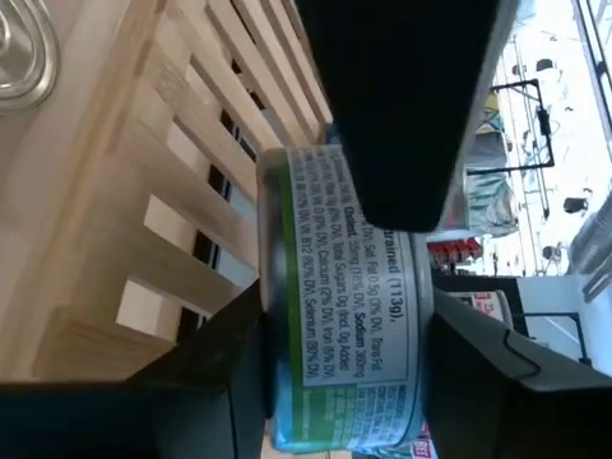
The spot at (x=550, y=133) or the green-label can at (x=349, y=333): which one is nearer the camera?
green-label can at (x=349, y=333)

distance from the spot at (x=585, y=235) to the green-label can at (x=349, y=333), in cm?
389.8

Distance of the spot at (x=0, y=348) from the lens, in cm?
8.7

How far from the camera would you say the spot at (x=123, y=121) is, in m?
0.111

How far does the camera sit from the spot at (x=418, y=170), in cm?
6.2

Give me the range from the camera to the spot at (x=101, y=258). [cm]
10.0

